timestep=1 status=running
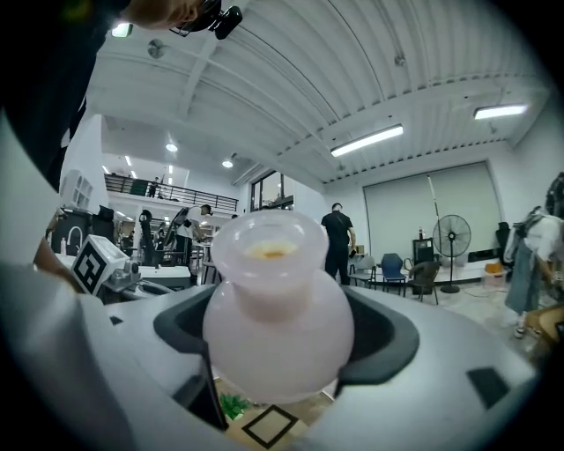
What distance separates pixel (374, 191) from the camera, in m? roughly 3.0 meters
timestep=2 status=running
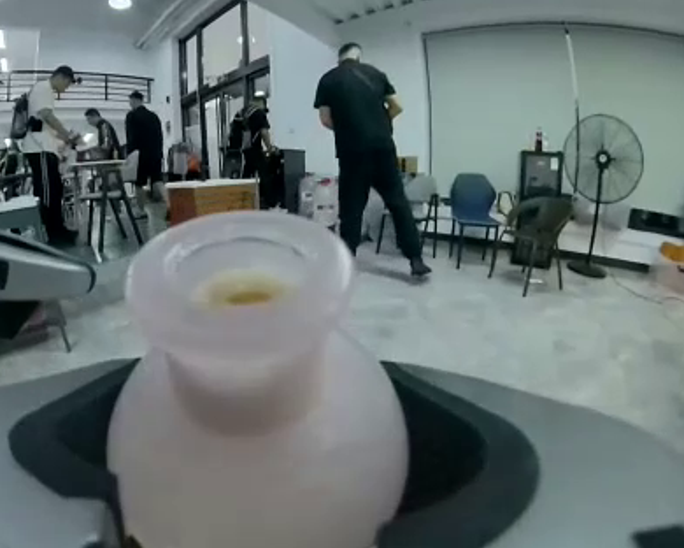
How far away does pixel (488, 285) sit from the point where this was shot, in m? roughly 2.0 meters
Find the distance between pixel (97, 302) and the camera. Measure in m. roughly 1.3 meters
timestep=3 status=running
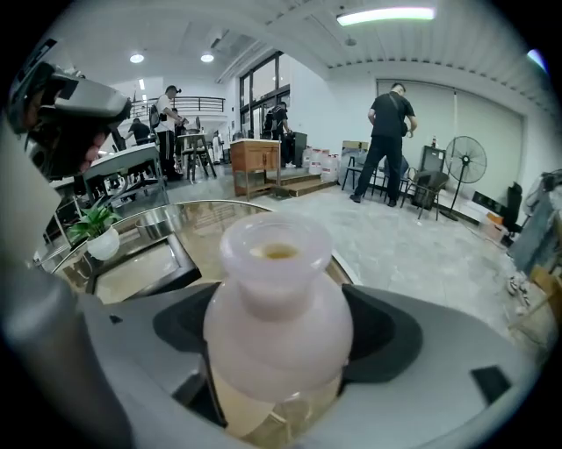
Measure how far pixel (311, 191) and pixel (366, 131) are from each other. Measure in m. roughly 2.1 meters
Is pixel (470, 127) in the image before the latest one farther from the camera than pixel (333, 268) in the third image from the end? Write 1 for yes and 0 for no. 1
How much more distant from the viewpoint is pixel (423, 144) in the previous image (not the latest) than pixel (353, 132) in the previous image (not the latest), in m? roughly 1.4 meters
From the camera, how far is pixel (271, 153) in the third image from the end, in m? roughly 2.4 meters
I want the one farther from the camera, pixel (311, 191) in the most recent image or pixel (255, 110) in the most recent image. pixel (255, 110) in the most recent image
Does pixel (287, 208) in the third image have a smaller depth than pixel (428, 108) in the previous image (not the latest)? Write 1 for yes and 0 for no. 1
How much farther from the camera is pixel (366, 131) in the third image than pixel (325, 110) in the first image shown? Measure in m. 0.8 meters
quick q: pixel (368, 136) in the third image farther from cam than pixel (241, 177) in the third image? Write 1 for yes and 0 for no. 1
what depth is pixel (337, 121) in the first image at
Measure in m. roughly 1.6 meters
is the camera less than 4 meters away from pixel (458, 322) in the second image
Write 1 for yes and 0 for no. 1
